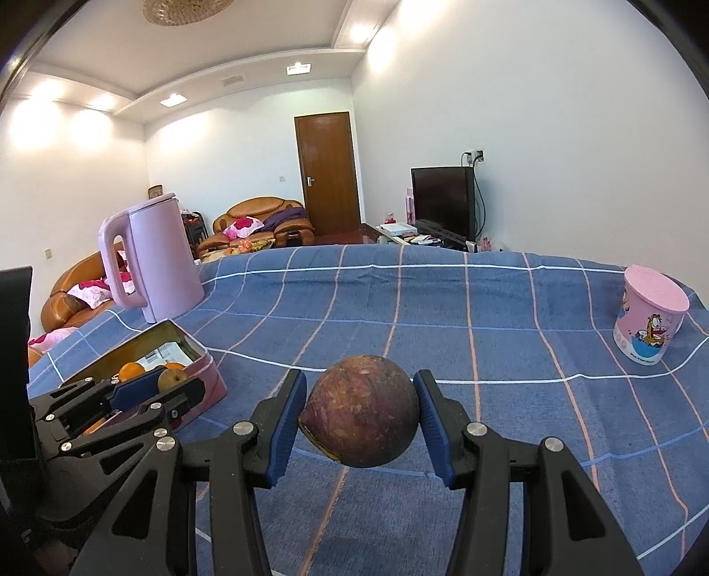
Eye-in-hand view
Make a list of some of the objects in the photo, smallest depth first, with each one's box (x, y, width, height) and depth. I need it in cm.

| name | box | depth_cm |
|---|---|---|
| pink storage box | [64, 320, 163, 110] | 21.0 |
| pink electric kettle | [98, 193, 106, 130] | 37.7 |
| black television | [411, 167, 65, 78] | 160.2 |
| pink floral pillow | [223, 217, 41, 23] | 318.7 |
| brown leather sofa | [197, 197, 118, 60] | 319.5 |
| brown wooden door | [295, 112, 66, 124] | 372.6 |

